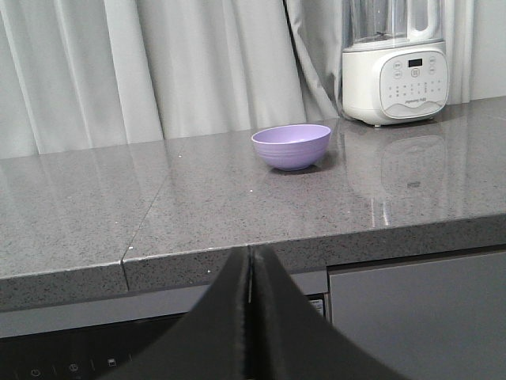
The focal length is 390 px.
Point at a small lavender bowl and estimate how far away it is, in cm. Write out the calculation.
Position in the image: (288, 148)
Edge pixels: (257, 152), (328, 142)
Size in pixels = sqrt((328 - 257)^2 + (152 - 142)^2) = 72 px
Real size: about 11.6 cm
Depth = focal length * real size / size in pixels = 390 * 11.6 / 72 = 62.8 cm
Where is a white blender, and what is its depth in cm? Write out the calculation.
Position in the image: (394, 59)
Edge pixels: (342, 63), (446, 63)
Size in pixels = 446 - 342 = 104 px
Real size: about 22.0 cm
Depth = focal length * real size / size in pixels = 390 * 22.0 / 104 = 82.5 cm
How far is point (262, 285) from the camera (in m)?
0.095
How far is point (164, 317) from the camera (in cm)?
48.1
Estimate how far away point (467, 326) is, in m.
0.503
